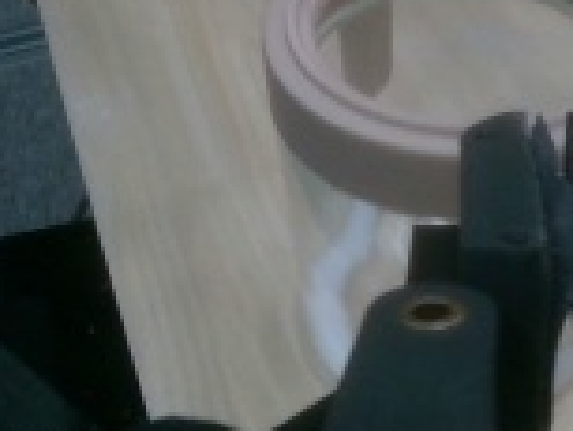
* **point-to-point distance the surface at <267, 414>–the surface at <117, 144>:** 11 centimeters.
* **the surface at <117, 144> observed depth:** 28 centimeters.
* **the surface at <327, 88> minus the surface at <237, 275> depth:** -10 centimeters.
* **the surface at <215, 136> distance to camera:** 28 centimeters.
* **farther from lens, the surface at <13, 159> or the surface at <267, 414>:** The surface at <13, 159>.
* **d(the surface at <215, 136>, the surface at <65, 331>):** 12 centimeters.
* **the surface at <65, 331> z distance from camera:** 35 centimeters.
